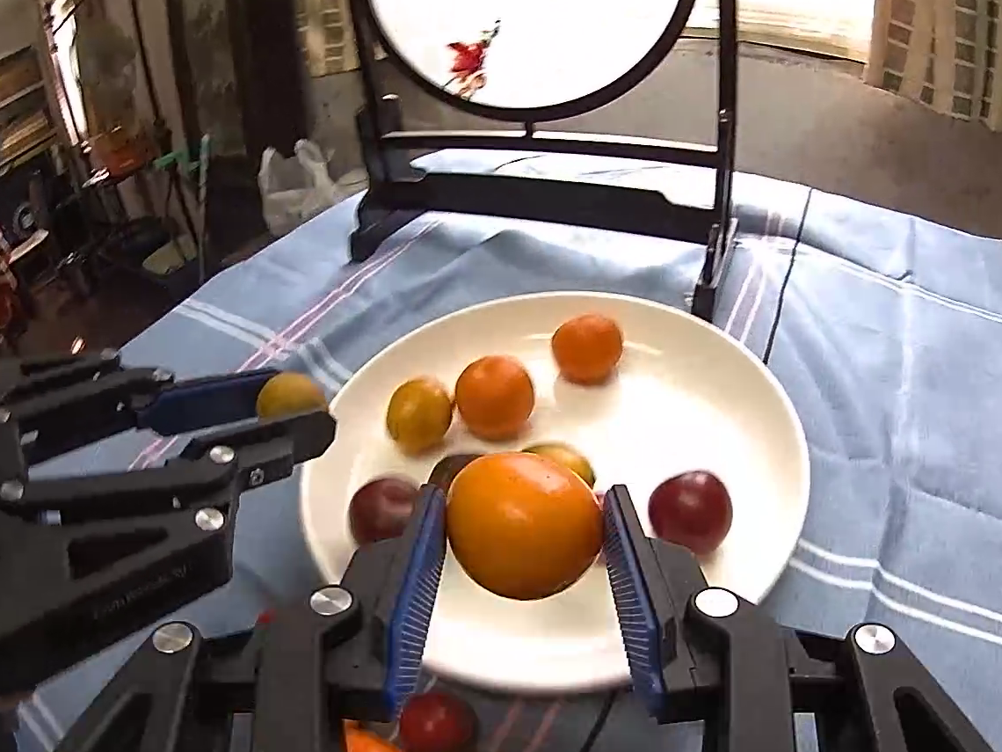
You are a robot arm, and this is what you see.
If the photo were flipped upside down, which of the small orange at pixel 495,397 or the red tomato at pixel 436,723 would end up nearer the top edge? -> The red tomato
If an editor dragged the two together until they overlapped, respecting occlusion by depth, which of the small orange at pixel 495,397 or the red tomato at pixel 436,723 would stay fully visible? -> The red tomato
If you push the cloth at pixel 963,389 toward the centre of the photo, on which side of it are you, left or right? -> Right
